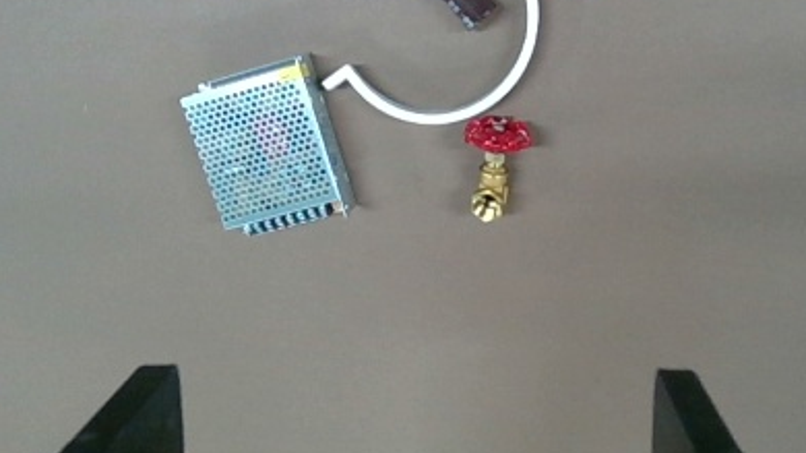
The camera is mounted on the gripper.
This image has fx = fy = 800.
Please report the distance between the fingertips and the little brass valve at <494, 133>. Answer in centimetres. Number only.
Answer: 43.8
